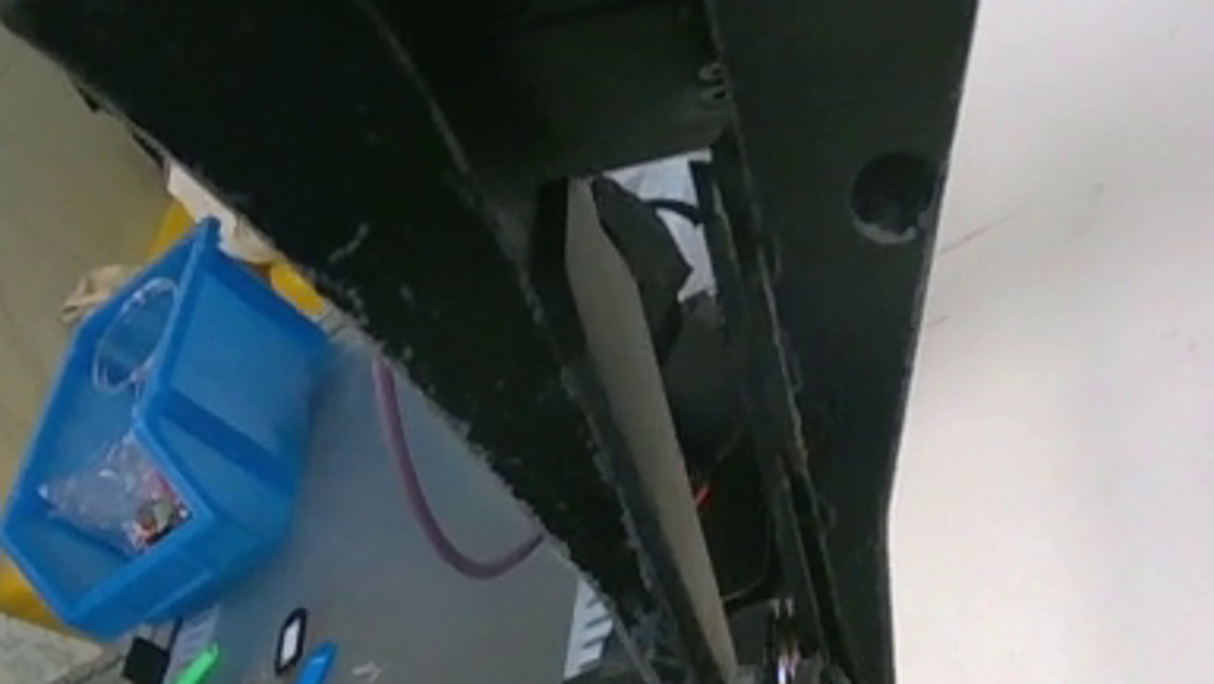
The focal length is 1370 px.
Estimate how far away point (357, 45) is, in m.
0.089
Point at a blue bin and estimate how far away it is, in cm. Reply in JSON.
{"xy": [193, 367], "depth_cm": 84.2}
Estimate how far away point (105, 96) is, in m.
0.087
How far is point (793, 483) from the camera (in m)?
0.136
